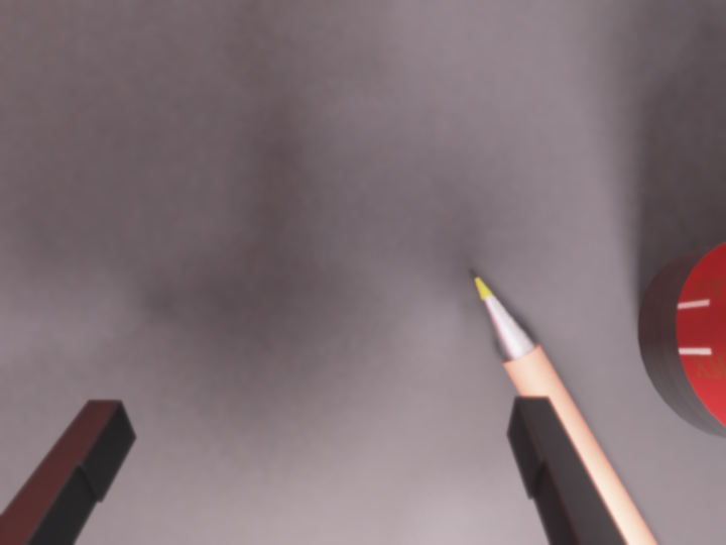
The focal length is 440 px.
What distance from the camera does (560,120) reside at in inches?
5.47

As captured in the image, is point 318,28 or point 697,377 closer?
point 697,377

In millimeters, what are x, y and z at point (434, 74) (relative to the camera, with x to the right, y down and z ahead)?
(22, -63, 139)

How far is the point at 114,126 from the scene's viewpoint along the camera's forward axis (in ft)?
0.425

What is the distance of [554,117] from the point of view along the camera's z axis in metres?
0.139

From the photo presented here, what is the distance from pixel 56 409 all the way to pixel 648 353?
0.162 metres

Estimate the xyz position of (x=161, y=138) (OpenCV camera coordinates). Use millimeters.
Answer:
(-59, -39, 130)

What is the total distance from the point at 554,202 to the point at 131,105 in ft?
0.427

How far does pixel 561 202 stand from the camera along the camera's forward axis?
0.440ft

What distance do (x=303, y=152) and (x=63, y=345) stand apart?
8.5 cm

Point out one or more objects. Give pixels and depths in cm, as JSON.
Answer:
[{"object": "pen", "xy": [546, 382], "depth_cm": 11.4}]

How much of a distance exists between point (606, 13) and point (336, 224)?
116 mm

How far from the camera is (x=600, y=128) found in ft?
0.457

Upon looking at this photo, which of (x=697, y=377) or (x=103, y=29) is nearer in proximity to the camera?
(x=697, y=377)

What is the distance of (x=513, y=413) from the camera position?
8.8cm

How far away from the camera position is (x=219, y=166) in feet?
0.425

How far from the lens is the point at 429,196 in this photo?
0.132 meters
